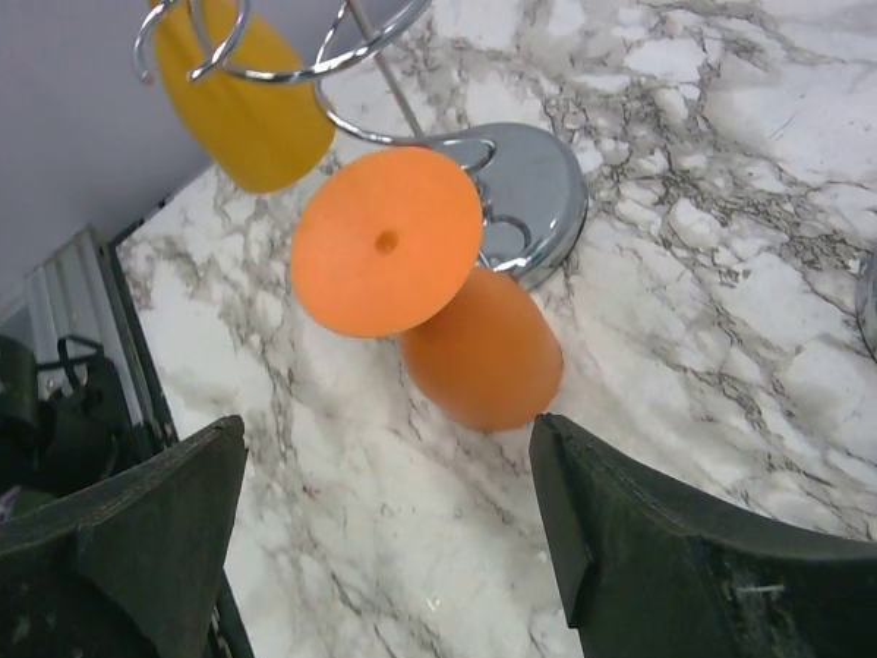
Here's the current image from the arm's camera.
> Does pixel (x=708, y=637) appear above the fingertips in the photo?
no
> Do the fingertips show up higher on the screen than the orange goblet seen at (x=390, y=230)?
no
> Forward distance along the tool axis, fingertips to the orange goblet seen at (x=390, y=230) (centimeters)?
8.6
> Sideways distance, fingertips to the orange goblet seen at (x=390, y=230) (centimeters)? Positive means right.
-0.2
